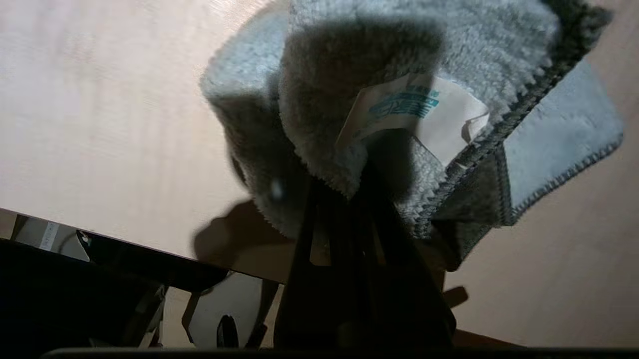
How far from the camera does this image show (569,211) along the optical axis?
177 mm

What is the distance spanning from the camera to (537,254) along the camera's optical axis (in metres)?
0.189

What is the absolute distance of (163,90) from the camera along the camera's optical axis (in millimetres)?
149

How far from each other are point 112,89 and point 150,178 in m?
0.045

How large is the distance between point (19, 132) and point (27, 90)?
0.022m

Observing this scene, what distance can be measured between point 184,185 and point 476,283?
7.01 inches

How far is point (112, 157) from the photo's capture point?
0.524 feet

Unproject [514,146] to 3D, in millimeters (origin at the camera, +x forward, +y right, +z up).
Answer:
(155, 93, 17)

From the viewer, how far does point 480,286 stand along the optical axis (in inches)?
7.79

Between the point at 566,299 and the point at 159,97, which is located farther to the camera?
the point at 566,299

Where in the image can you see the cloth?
(399, 99)

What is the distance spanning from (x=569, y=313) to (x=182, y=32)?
0.272 meters

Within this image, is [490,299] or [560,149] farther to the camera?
[490,299]

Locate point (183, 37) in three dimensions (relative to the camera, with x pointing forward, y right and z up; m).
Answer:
(0.138, -0.059, 0.062)

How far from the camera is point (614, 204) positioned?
0.178 m

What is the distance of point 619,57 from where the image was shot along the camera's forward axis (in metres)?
0.154

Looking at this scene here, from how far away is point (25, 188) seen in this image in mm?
164

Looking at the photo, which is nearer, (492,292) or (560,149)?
(560,149)
